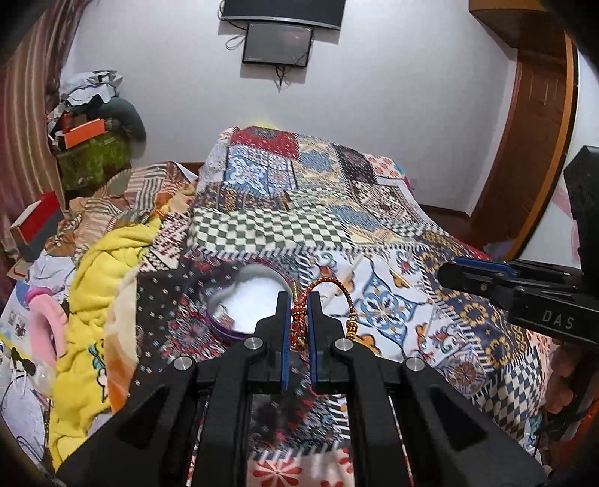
Out of point (368, 233) and point (231, 60), the one further from the camera is point (231, 60).
Taking depth into account, point (368, 233) and point (453, 175) are 1.95 meters apart.
Along the camera's viewing axis, point (181, 362) is 0.06 meters out.
Comparing point (376, 110) and point (453, 175), the more distant object is point (453, 175).
The distance separating point (231, 60) and point (381, 390) is roughly 1.60 meters.
Seen from the camera, of point (406, 272) and point (381, 390) the further one is point (406, 272).
Point (181, 362) lies at a distance from point (406, 272) of about 0.34 meters.
